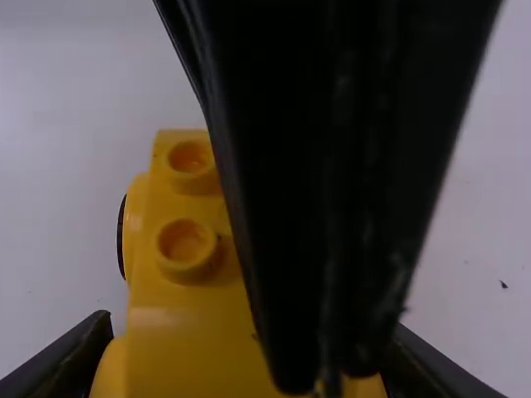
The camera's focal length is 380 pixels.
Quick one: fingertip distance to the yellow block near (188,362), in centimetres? 3.6 centimetres.
